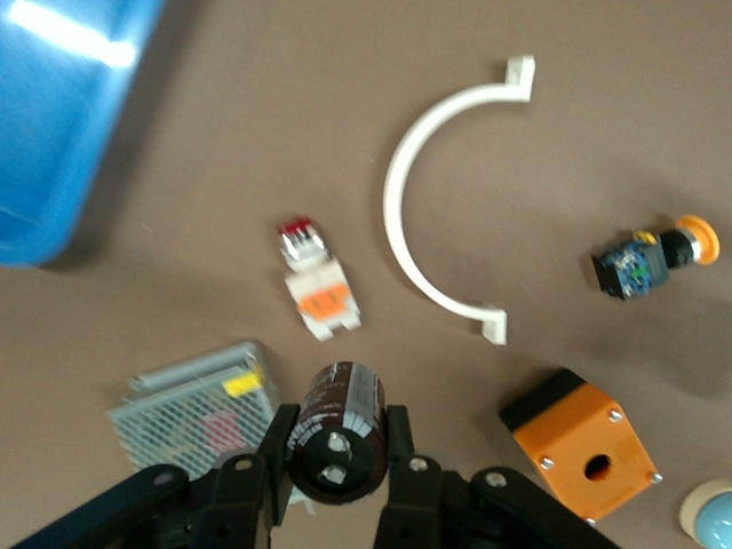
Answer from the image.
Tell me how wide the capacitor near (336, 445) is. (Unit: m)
0.028
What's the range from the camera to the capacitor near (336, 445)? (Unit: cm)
13.1
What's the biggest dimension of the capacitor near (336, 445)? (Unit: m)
0.050
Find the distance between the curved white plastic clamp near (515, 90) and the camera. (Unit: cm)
28.7
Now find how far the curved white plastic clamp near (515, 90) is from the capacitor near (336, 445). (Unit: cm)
25.4
